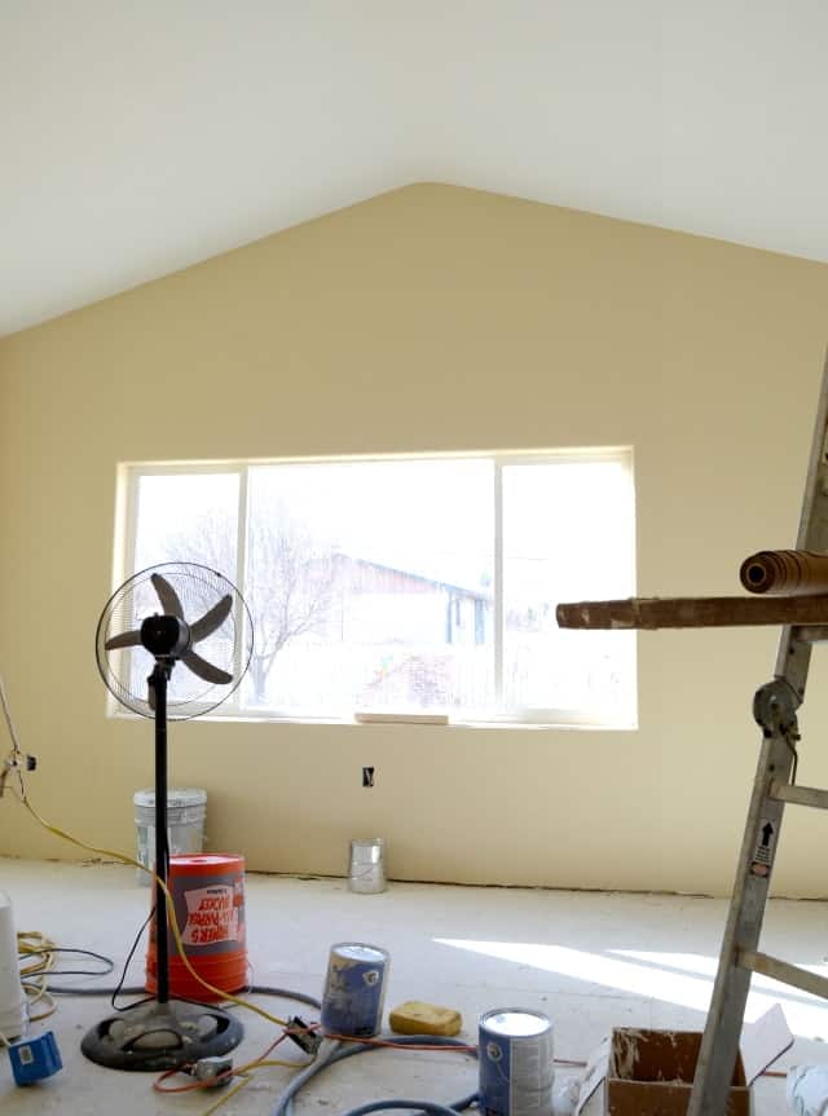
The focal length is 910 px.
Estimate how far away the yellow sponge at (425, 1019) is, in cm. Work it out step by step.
Endpoints: (388, 1017), (463, 1020)
Real size ≈ 20.0 cm
Size in pixels = √((463 - 388)² + (1020 - 1017)²) = 75 px
Distance from the camera = focal length × real size / size in pixels = 910 × 20.0 / 75 = 242.7 cm
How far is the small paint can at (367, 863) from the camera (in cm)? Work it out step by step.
Endpoints: (367, 839), (367, 894)
Real size ≈ 24.5 cm
Size in pixels = 894 - 839 = 55 px
Distance from the camera = focal length × real size / size in pixels = 910 × 24.5 / 55 = 405.4 cm
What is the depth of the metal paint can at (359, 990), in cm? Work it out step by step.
Endpoints: (360, 943), (348, 1038)
Real size ≈ 25.0 cm
Size in pixels = √((360 - 348)² + (1038 - 943)²) = 96 px
Distance from the camera = focal length × real size / size in pixels = 910 × 25.0 / 96 = 237.0 cm
